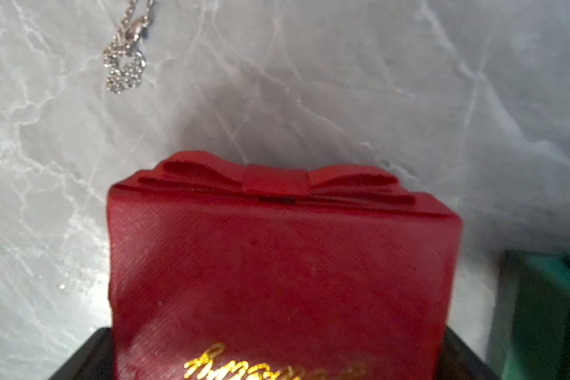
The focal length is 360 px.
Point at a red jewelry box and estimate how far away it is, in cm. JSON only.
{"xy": [282, 277], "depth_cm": 8.4}
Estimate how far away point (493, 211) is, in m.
0.12
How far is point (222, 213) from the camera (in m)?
0.08
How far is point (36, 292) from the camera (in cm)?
13.0
